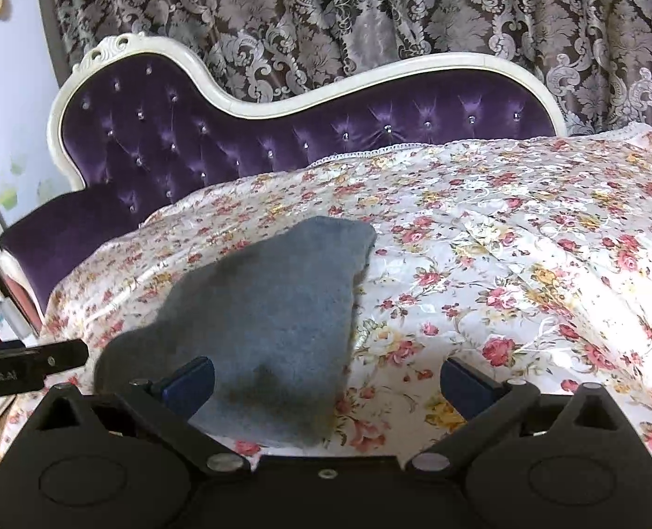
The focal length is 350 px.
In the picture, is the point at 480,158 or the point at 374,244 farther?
the point at 480,158

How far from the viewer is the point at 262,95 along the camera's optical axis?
771mm

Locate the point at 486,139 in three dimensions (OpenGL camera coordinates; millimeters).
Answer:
(332, 264, -636)

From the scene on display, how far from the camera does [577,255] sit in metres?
0.273

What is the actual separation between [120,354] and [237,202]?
468 mm

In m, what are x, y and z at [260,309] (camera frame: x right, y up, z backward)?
(-0.047, -0.032, -0.246)

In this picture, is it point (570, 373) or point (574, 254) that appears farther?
point (574, 254)

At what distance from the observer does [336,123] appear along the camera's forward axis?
71.8cm

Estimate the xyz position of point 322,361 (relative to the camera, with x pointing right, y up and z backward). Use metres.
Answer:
(-0.002, -0.059, -0.205)

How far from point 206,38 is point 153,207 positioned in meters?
0.480

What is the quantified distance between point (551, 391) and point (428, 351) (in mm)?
88

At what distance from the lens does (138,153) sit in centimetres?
77.4

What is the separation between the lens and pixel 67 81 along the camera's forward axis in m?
0.657

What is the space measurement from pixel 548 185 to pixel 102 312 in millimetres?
670

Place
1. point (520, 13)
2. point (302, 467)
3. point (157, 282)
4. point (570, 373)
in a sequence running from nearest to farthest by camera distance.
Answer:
1. point (302, 467)
2. point (570, 373)
3. point (157, 282)
4. point (520, 13)

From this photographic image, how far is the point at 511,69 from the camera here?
0.574 m

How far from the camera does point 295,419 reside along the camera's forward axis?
0.586ft

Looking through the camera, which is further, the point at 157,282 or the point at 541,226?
the point at 157,282

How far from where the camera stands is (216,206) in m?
0.671

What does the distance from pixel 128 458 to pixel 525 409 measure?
85mm

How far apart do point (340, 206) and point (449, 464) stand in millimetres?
457

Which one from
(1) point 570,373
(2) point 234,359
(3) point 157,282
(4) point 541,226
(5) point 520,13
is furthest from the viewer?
(5) point 520,13

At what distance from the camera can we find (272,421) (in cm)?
18.0
